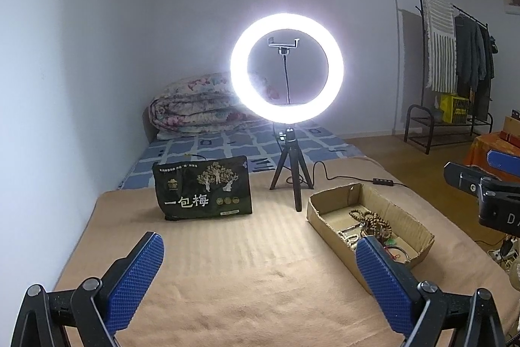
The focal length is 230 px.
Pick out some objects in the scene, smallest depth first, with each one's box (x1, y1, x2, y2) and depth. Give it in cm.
ring light: [230, 13, 344, 124]; 54.4 cm
cardboard box: [307, 183, 434, 293]; 54.8 cm
black snack bag: [152, 156, 252, 220]; 55.6 cm
folded floral quilt: [148, 72, 279, 139]; 124.3 cm

